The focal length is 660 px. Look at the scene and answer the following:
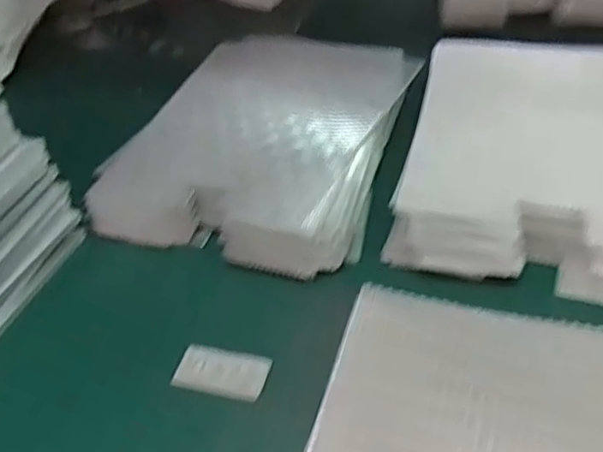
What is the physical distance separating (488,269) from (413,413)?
0.162 m

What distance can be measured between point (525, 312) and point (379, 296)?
5.05 inches

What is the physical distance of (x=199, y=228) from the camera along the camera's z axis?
692mm

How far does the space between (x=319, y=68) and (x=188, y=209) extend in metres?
0.261

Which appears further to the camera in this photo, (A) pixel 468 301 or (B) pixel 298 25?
(B) pixel 298 25

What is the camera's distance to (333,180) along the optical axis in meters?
0.654

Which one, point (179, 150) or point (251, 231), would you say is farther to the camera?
point (179, 150)

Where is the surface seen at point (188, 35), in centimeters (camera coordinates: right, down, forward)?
(-26.7, -44.8, 154.5)

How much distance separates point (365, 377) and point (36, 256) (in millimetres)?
350

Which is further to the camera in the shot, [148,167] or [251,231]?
[148,167]

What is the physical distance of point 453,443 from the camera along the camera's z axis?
1.649 feet

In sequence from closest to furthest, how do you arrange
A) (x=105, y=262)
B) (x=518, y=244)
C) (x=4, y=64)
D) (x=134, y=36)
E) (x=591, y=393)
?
(x=591, y=393) < (x=518, y=244) < (x=105, y=262) < (x=4, y=64) < (x=134, y=36)

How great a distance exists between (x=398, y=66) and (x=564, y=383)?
0.436m

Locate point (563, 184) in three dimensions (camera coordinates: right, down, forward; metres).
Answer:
(0.254, -0.040, 0.651)

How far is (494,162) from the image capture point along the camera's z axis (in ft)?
2.206

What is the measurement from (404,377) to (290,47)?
1.578 feet

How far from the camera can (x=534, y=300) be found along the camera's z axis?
600 millimetres

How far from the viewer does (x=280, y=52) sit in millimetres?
841

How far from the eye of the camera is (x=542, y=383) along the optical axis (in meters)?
0.533

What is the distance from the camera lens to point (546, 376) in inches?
21.13

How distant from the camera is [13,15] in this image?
99.5 centimetres

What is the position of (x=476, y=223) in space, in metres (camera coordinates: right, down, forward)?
(0.157, -0.003, 0.601)

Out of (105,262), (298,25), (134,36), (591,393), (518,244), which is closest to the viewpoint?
(591,393)
